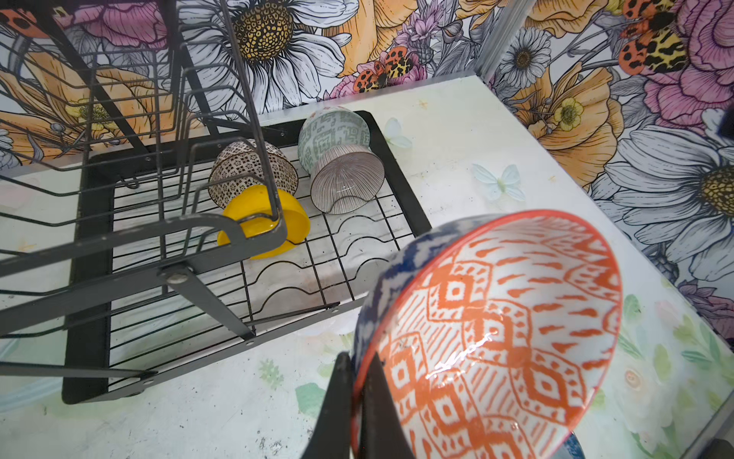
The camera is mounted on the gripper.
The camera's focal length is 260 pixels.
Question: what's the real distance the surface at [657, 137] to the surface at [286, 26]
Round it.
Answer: Around 67 centimeters.

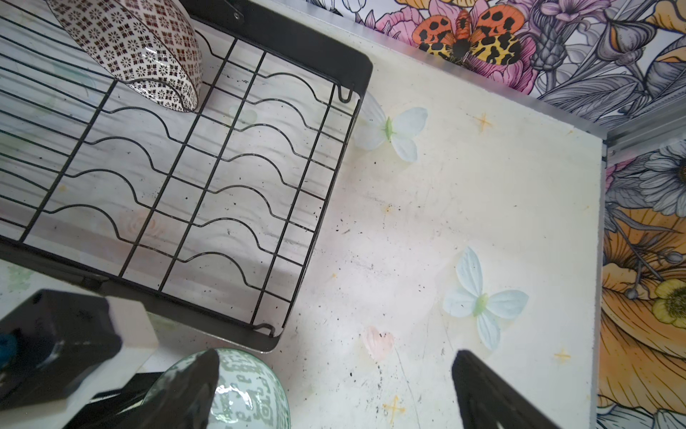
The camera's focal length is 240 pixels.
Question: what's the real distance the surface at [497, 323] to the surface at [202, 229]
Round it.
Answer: Around 36 centimeters.

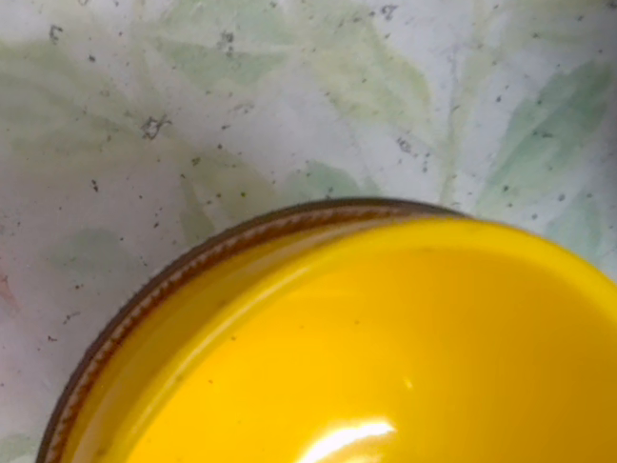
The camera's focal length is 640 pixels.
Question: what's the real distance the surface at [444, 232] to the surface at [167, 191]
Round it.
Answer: Around 8 centimeters.

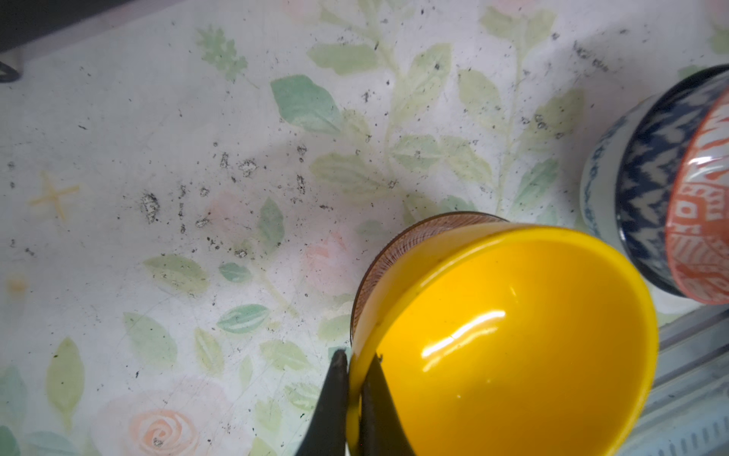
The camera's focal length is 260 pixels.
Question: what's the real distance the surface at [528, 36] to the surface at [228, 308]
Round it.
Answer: Around 28 centimeters.

